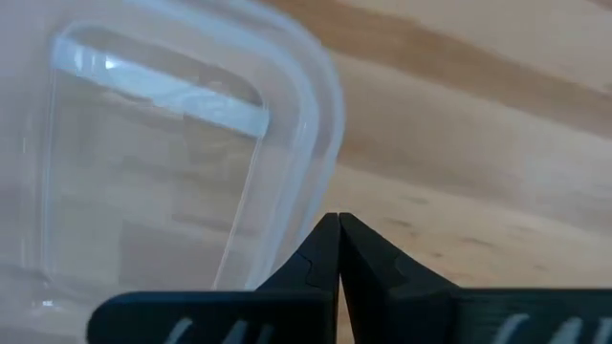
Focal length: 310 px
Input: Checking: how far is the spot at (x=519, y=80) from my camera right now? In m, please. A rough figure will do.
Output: 0.12 m or so.
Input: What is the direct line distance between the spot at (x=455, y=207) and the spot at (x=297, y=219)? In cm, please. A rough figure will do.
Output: Roughly 7 cm.
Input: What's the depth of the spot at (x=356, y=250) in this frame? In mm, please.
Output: That's 77 mm.
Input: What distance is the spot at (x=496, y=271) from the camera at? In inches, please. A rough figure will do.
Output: Close to 6 in.
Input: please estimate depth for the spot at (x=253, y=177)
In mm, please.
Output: About 133 mm from the camera.
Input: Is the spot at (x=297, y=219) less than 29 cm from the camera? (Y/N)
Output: Y
